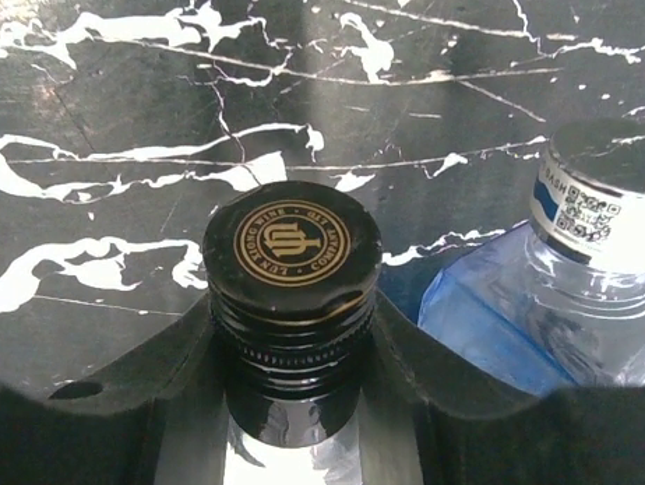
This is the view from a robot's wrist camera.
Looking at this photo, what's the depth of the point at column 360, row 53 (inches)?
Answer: 5.8
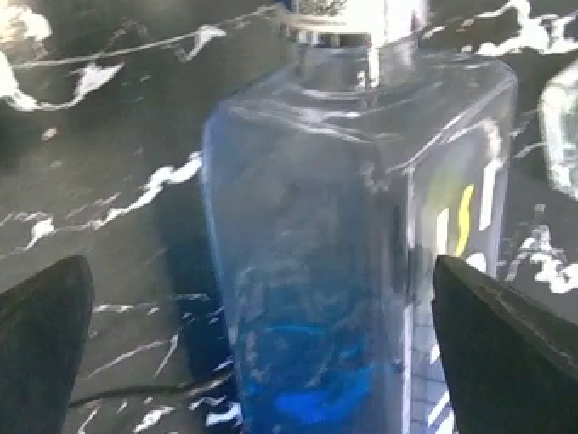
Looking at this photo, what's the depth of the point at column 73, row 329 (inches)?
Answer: 5.4
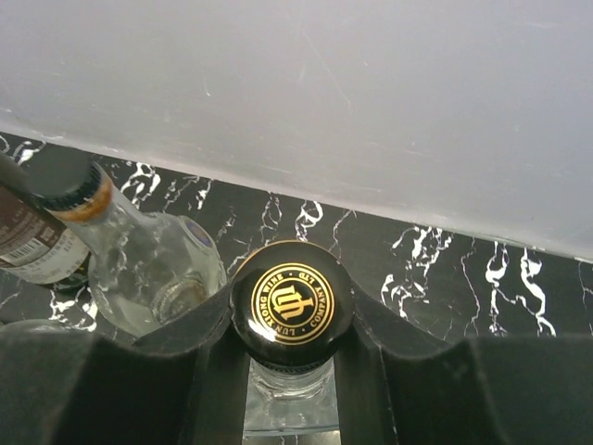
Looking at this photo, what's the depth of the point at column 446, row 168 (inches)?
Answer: 14.0
